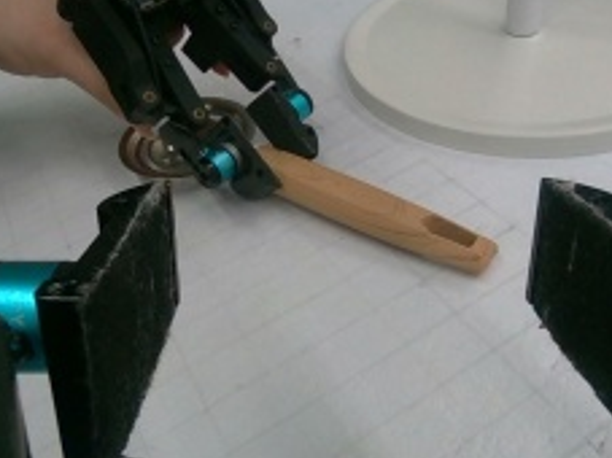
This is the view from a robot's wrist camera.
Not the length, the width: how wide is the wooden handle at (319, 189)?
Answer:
About 19 millimetres across.
